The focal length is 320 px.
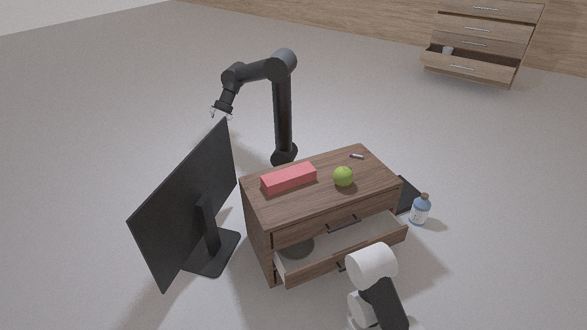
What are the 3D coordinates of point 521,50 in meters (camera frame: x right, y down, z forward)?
(1.531, -0.766, 2.148)

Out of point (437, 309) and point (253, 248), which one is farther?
point (253, 248)

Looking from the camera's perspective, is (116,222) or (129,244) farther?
(116,222)

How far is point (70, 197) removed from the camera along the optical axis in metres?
1.504

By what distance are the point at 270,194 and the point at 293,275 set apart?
0.859 feet

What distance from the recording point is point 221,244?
1.254m

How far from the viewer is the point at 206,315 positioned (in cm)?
104.9

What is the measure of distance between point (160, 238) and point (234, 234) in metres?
0.425

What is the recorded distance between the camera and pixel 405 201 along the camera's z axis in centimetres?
141.2

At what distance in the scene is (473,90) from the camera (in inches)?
91.73

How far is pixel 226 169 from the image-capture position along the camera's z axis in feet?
4.094

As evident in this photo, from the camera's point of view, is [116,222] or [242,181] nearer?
[242,181]

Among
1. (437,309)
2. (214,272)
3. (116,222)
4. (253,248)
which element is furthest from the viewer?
(116,222)

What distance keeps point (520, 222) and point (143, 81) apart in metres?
2.624

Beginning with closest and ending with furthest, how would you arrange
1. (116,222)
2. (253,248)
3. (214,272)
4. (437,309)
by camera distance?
(437,309), (214,272), (253,248), (116,222)

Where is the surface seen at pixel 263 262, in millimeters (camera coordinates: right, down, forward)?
(-106, 340, 1113)

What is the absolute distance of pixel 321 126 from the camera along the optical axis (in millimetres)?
1969

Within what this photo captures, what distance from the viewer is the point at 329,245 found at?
111.9cm

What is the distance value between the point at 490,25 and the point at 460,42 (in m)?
0.236

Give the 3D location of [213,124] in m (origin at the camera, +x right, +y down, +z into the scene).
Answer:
(-0.503, -0.252, 2.007)

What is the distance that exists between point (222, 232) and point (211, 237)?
0.502 feet

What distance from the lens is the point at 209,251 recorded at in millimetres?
1210

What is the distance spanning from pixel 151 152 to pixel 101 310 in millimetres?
912
